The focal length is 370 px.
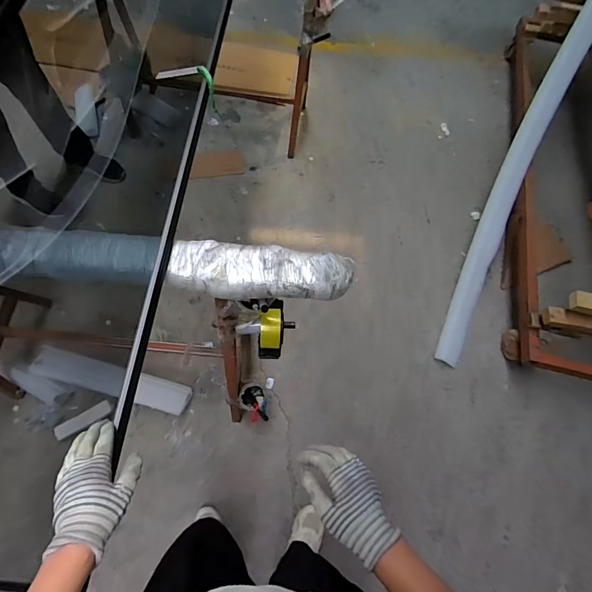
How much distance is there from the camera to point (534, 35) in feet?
6.530

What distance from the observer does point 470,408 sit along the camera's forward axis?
1.442 meters

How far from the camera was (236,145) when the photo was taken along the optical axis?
1882mm

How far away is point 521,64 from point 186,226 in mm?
1982

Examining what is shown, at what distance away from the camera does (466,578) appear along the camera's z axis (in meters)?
1.241

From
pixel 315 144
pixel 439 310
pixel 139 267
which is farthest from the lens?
pixel 315 144

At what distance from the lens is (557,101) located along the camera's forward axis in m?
1.506

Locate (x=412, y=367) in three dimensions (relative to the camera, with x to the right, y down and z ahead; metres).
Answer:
(0.442, 0.271, 1.447)

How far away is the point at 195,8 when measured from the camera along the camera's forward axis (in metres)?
1.543

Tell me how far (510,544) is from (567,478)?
33.8cm

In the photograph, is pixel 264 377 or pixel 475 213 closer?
pixel 264 377

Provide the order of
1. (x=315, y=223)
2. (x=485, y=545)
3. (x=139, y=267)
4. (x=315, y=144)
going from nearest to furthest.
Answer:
(x=139, y=267) < (x=485, y=545) < (x=315, y=223) < (x=315, y=144)

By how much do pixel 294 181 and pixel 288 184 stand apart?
3.2cm

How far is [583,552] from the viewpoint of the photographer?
4.378ft

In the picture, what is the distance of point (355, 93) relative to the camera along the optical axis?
2.125m

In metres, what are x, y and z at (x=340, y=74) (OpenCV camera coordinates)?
(0.264, -1.337, 2.256)

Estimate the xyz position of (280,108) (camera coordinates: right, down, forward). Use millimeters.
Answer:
(-86, -983, 1949)

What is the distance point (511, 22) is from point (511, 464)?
2347mm

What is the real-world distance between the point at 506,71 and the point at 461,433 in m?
1.972

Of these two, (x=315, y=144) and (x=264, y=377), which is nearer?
(x=264, y=377)

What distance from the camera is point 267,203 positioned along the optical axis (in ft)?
5.694

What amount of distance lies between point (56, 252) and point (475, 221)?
5.599ft
